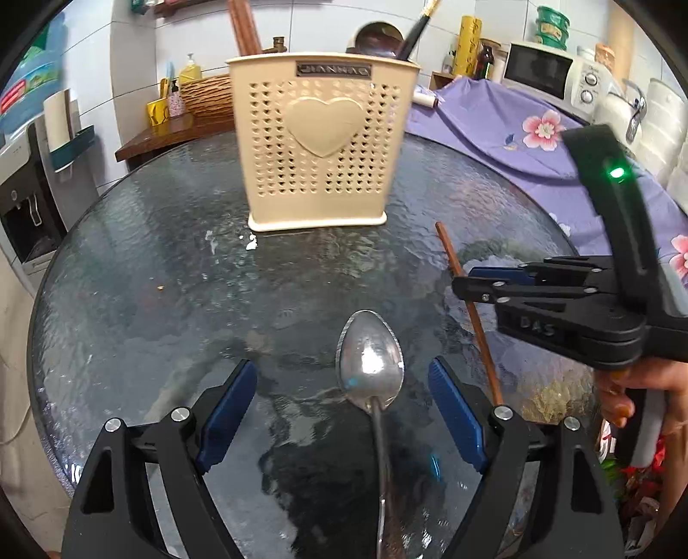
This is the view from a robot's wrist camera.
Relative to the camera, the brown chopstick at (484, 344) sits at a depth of 16.9 cm.
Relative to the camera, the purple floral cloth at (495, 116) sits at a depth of 65.1 cm.
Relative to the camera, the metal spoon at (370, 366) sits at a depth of 13.6 cm.
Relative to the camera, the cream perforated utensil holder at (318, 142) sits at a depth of 17.6 cm.
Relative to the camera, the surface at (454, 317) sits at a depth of 18.4 cm.
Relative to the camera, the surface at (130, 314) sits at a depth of 15.9 cm.
